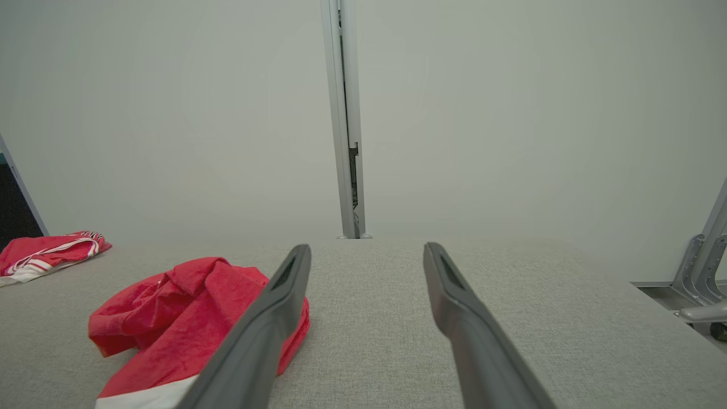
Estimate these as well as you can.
Prompt: Depth estimate for the point at (312, 55), please.
Response: 67.3 cm.

Prompt: Which one's further back, the point at (578, 343) or the point at (647, 237)?
Response: The point at (647, 237).

Prompt: Distance from camera: which is greater, the point at (606, 96) or the point at (300, 362)?
Response: The point at (606, 96).

Prompt: Which has the larger distance to the camera, the point at (488, 243) or the point at (674, 173)?
Response: The point at (674, 173).

Prompt: Checking: how far is the point at (300, 362) from the point at (647, 237)?
Response: 104.3 cm.

